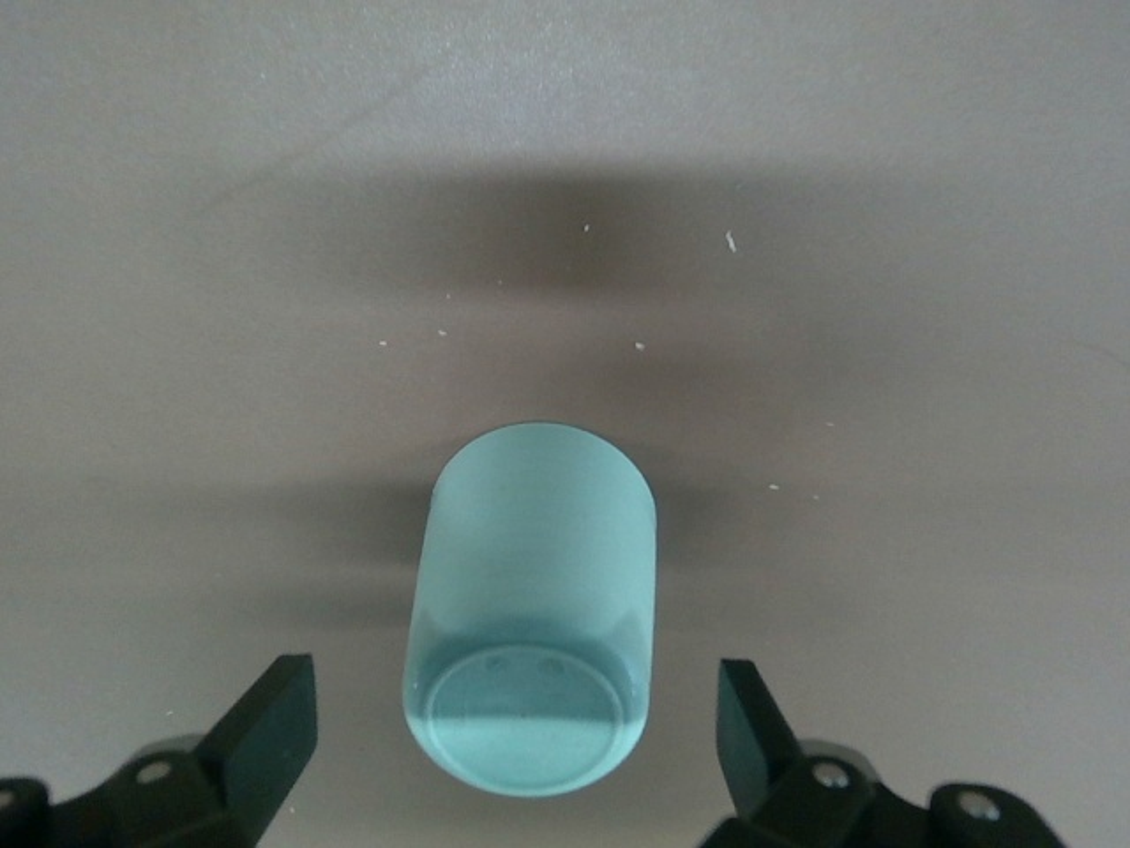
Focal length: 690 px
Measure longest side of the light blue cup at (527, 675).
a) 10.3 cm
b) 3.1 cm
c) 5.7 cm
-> a) 10.3 cm
